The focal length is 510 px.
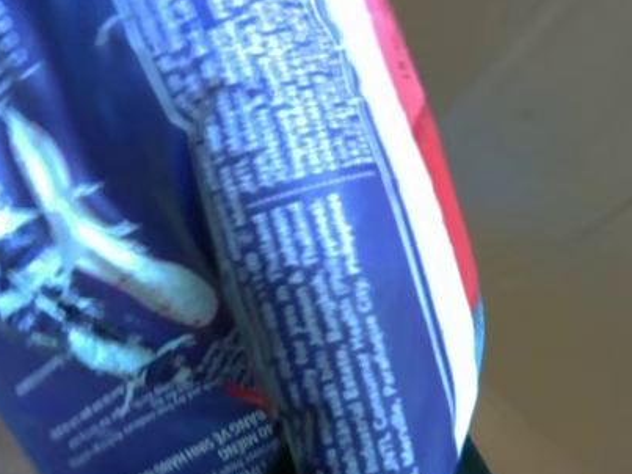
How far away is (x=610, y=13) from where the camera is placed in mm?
292

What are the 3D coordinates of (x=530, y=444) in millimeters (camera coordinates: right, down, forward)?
(213, 206, 484)

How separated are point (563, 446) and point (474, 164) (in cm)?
31.7

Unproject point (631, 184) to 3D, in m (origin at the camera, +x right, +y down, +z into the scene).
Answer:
(0.226, -0.037, 0.338)

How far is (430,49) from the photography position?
376mm

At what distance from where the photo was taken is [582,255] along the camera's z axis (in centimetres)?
38.9

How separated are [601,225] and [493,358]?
0.19 m

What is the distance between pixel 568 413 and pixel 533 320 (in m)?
0.12

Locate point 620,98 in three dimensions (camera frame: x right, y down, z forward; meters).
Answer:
(0.203, -0.093, 0.314)

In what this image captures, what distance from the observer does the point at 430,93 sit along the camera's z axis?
39.5cm

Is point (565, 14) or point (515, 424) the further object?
point (515, 424)

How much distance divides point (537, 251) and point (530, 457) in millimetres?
214

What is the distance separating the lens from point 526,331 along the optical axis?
1.513ft

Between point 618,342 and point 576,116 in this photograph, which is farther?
point 618,342

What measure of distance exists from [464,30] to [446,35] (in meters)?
0.01

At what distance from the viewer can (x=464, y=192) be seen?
0.42 metres

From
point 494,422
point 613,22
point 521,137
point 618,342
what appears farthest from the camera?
point 494,422

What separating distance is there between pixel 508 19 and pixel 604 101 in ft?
0.28

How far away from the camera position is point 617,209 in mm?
354

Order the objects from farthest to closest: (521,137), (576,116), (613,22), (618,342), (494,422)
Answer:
(494,422), (618,342), (521,137), (576,116), (613,22)

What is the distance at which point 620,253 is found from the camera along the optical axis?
1.212ft

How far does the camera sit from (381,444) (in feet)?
0.20
